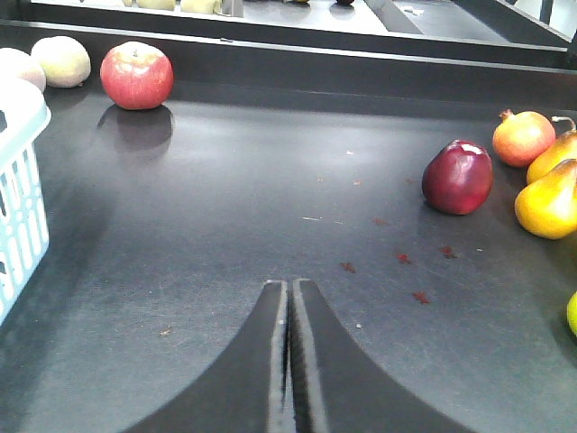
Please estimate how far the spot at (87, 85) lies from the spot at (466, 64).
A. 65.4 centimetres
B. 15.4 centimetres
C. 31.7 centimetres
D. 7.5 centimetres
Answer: A.
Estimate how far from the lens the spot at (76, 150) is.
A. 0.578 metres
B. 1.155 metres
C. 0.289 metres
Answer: A.
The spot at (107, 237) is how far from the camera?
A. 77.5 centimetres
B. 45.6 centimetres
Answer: B.
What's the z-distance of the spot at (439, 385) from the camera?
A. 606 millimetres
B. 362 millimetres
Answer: B.
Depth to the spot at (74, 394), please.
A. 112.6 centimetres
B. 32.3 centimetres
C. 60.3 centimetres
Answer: B.
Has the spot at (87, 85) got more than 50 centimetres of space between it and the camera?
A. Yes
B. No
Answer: A.
